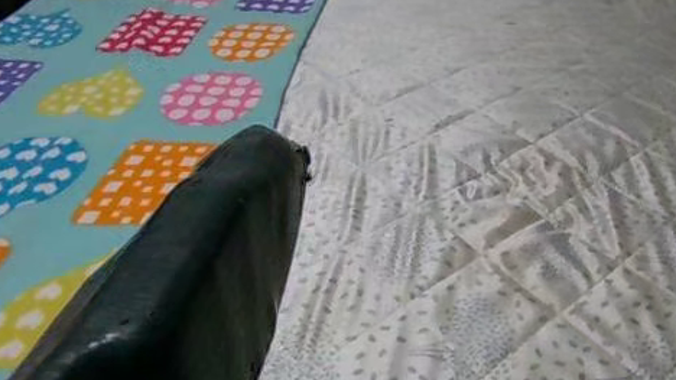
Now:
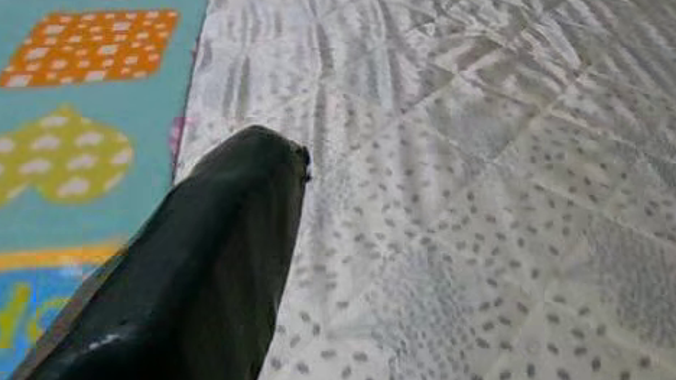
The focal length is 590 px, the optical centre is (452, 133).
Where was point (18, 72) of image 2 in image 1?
[91, 208]
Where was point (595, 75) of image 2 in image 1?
[631, 272]
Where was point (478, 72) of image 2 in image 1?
[503, 255]
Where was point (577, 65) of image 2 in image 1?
[614, 255]
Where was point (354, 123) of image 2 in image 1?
[359, 307]
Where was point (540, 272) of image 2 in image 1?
out of view
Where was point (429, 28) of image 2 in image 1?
[471, 188]
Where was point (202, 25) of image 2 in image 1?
hidden
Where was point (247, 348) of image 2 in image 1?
on the gripper
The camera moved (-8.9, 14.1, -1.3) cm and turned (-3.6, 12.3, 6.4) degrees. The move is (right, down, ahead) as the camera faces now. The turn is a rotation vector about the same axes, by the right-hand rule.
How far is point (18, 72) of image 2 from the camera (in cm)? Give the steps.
Match in image 1: (91, 208)
Lens distortion: small
Without the rotation = (91, 208) rotated by (3.6, -12.3, -6.4) degrees = (-97, 235)
Shift in y = 235 - 72 = 163 px
Pixels from centre = 235 - 133 = 102 px
Depth = (focal length · move down - pixels from centre · move ahead) / shift = (590 · 14.1 - 102 · (-1.3)) / 163 = (8319 - (-132.6)) / 163 = 8451.6 / 163 = 51.9 cm
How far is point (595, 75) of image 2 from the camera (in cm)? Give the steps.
Match in image 1: (631, 272)
Lens distortion: small
Without the rotation = (631, 272) rotated by (3.6, -12.3, -6.4) degrees = (510, 216)
Shift in y = 216 - 75 = 141 px
Pixels from centre = 216 - 133 = 83 px
Depth = (focal length · move down - pixels from centre · move ahead) / shift = (590 · 14.1 - 83 · (-1.3)) / 141 = (8319 - (-107.9)) / 141 = 8426.9 / 141 = 59.8 cm
